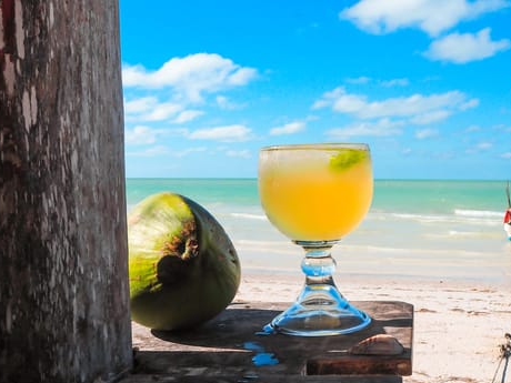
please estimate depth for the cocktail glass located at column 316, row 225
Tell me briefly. Maybe 0.888 m.
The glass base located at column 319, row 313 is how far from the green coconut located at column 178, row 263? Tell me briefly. It's about 0.145 m.
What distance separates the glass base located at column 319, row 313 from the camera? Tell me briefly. Somewhere near 0.886 m.
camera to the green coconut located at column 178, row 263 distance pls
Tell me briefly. The camera is 0.874 m from the green coconut located at column 178, row 263.
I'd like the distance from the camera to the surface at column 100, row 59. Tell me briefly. 0.832 m from the camera.
